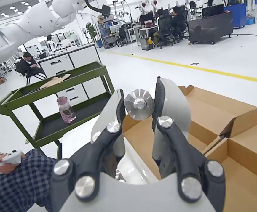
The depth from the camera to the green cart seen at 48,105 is 2.8 meters.
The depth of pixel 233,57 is 2.0 meters.
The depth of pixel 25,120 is 2.6 meters.
